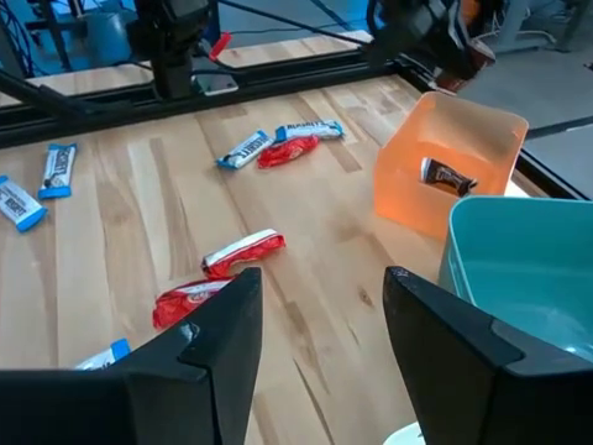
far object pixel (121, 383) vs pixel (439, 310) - pixel (439, 310)
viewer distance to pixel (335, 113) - 58.5cm
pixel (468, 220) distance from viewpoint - 35.8cm
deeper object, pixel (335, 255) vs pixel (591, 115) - pixel (591, 115)
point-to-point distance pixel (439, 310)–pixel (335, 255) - 32.3cm
